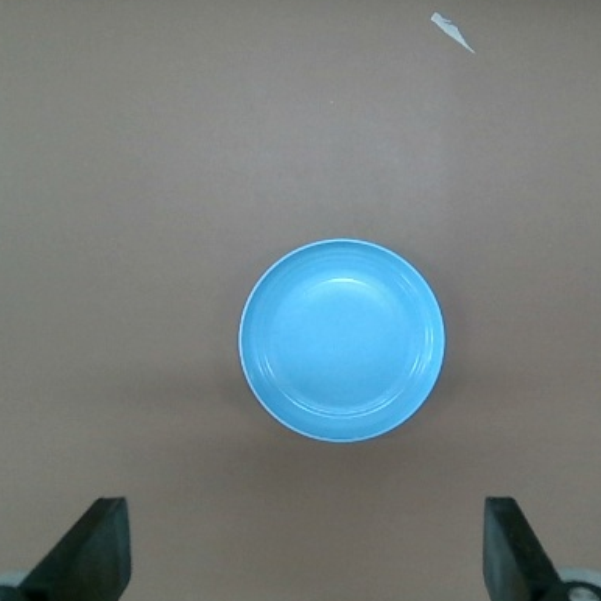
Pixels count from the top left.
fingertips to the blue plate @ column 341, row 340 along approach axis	0.43 m
